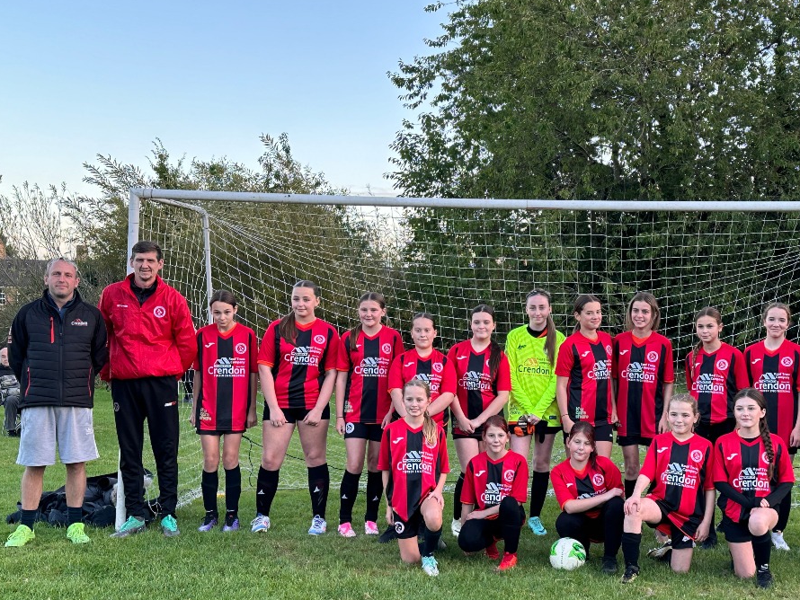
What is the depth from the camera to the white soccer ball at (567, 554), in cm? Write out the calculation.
Edges: (549, 554), (586, 554)
Real size across the view: about 21.4 cm
Apparent size = 586 - 549 = 37 px
Focal length: about 770 px
Distance from the camera = focal length * real size / apparent size = 770 * 21.4 / 37 = 445.4 cm
